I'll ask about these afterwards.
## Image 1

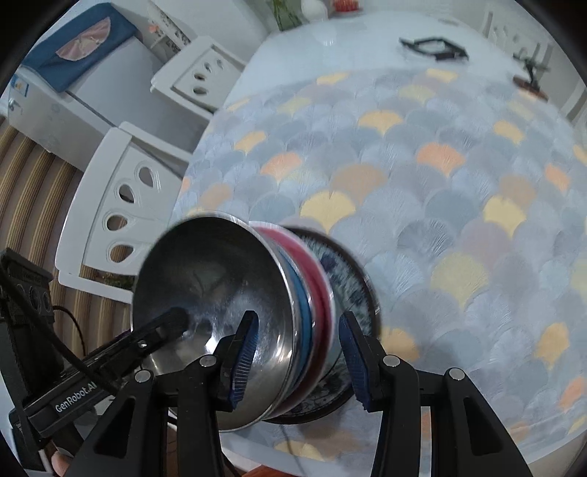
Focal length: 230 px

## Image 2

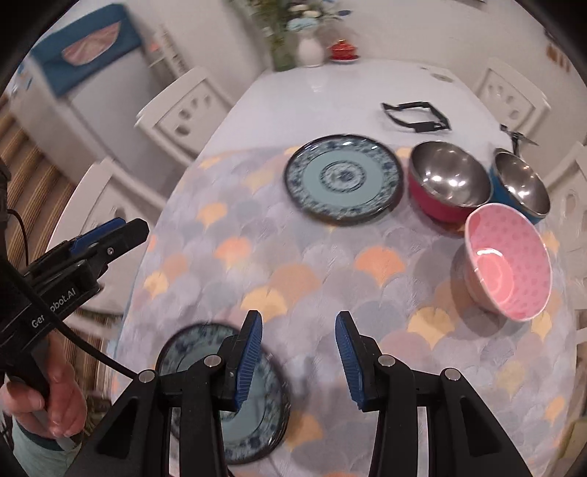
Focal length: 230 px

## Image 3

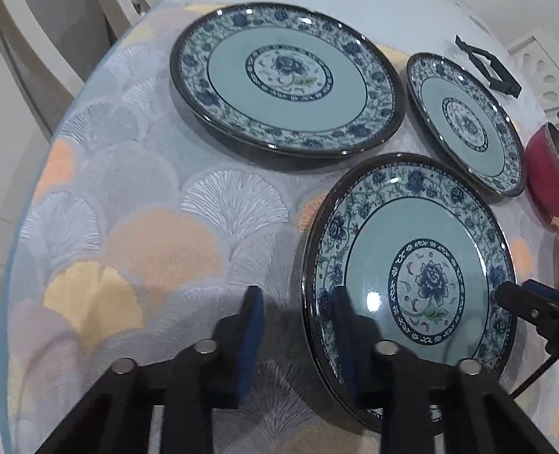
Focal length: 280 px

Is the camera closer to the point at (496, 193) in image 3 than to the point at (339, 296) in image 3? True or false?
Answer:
False
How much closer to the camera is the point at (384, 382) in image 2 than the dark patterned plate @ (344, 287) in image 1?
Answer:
4.6 inches
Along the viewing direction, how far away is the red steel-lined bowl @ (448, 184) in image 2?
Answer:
9.7 inches
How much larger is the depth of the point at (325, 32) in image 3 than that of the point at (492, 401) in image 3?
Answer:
6.3 inches
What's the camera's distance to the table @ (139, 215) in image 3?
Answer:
5.2 inches
